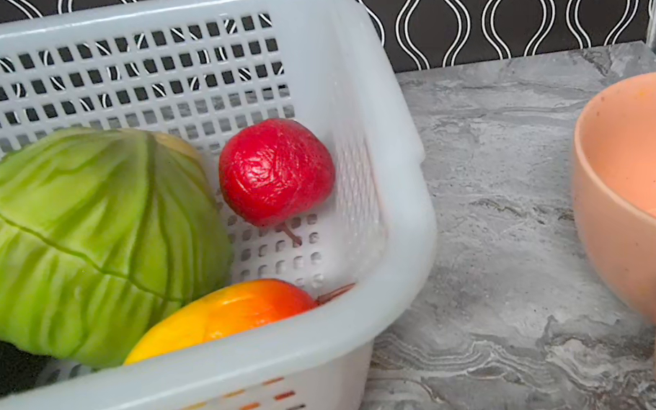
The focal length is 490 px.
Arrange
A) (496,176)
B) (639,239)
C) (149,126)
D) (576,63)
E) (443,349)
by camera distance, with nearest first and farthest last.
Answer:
(639,239), (443,349), (496,176), (149,126), (576,63)

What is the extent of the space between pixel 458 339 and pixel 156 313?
127 millimetres

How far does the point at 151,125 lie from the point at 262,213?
119mm

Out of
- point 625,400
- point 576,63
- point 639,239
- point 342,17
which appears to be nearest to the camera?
point 639,239

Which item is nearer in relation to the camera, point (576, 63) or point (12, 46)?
point (12, 46)

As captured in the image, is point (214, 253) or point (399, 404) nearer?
point (399, 404)

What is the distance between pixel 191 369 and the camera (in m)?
0.116

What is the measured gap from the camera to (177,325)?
19.4cm

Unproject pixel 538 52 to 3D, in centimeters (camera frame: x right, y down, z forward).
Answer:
(21.1, -14.4, 44.7)

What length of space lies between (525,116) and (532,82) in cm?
5.3

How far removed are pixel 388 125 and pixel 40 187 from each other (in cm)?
12.5

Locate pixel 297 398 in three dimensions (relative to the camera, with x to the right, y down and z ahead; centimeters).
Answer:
(-0.8, 5.6, 15.8)

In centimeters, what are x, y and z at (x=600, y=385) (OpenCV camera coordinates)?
(11.6, 7.3, 18.7)

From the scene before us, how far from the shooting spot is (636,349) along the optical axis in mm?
193

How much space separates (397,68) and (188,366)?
1.326 ft

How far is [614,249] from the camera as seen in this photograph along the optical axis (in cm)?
16.8

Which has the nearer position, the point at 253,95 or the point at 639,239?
the point at 639,239

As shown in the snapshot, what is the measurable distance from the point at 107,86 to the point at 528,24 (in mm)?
349

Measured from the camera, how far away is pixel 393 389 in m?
0.214

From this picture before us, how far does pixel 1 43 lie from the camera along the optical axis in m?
0.319

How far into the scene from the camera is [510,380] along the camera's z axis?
201 millimetres

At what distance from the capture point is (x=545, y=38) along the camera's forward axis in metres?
0.437

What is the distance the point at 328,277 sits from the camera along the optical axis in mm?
262
